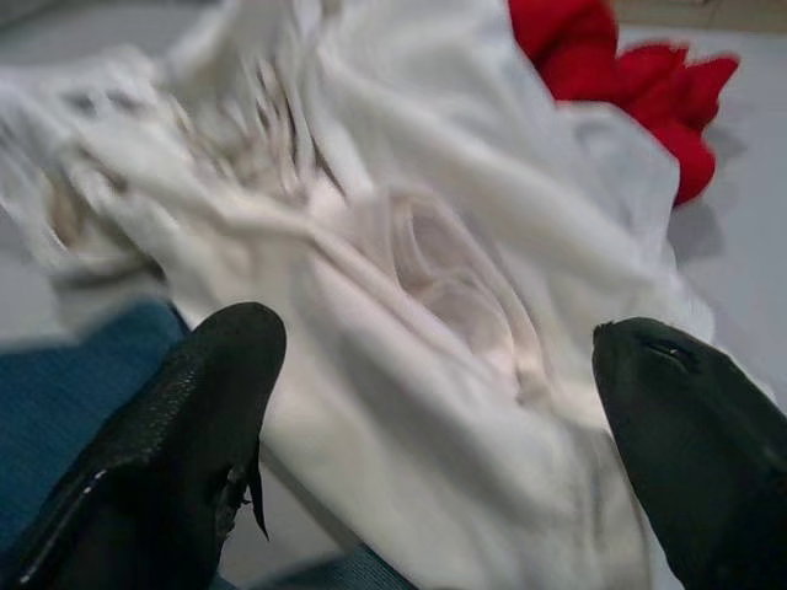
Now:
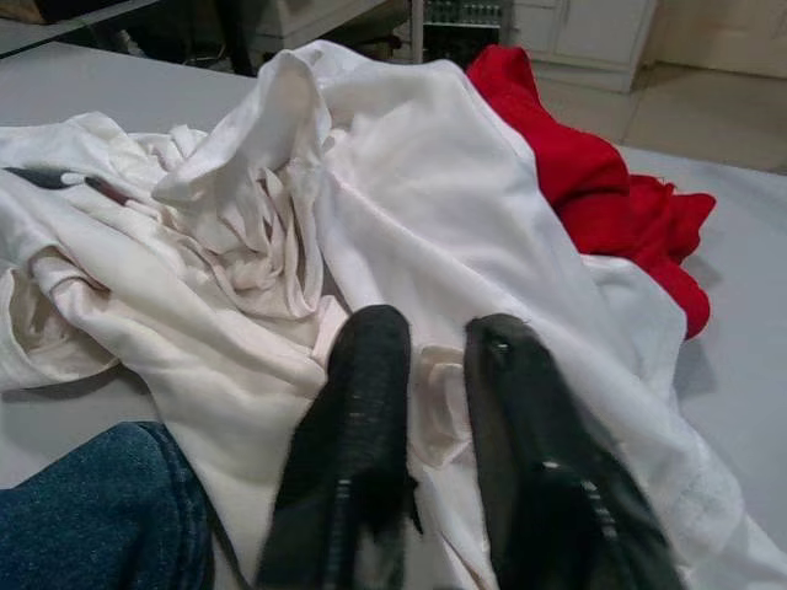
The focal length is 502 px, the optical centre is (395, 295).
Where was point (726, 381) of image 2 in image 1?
[735, 244]
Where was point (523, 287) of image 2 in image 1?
[490, 134]
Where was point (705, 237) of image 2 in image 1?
[733, 110]
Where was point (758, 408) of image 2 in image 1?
[766, 267]
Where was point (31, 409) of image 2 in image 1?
[75, 298]
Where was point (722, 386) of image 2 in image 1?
[730, 249]
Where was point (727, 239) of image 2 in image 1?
[759, 109]
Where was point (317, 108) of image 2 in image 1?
out of view
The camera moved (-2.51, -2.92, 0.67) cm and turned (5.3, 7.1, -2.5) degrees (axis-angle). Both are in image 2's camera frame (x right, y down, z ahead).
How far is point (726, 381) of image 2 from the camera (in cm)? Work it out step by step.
Same point in image 1: (735, 244)
Lens distortion: small
With the camera's turn undone = (735, 244) rotated by (-5.3, -7.1, 2.5) degrees = (651, 305)
Disparity in y = 305 - 381 = -76 px
Pixels from centre = 305 - 295 = 10 px
Depth = (focal length * move down - pixels from centre * move ahead) / disparity = (502 * (-2.92) - 10 * 0.67) / (-76) = (-1465.84 - 6.7) / (-76) = -1472.54 / (-76) = 19.4 cm
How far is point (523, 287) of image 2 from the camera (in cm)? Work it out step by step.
Same point in image 1: (490, 134)
Lens distortion: small
With the camera's turn undone = (490, 134) rotated by (-5.3, -7.1, 2.5) degrees = (431, 189)
Disparity in y = 189 - 287 = -98 px
Pixels from centre = 189 - 295 = -106 px
Depth = (focal length * move down - pixels from centre * move ahead) / disparity = (502 * (-2.92) - (-106) * 0.67) / (-98) = (-1465.84 - (-71.02)) / (-98) = -1394.82 / (-98) = 14.2 cm
